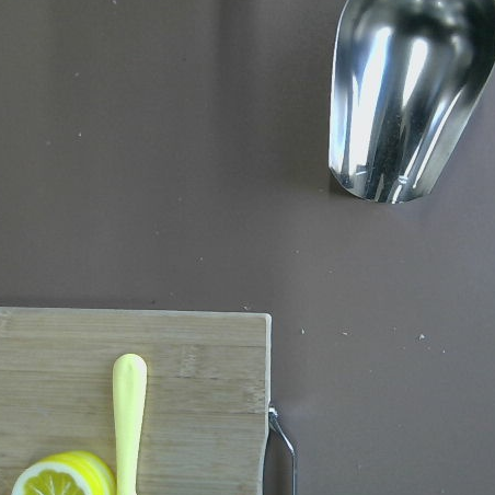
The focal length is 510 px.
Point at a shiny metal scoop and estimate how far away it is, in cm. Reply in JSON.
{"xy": [415, 50], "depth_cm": 31.4}
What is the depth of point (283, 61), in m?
0.35
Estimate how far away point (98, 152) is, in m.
0.36
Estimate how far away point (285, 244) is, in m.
0.35
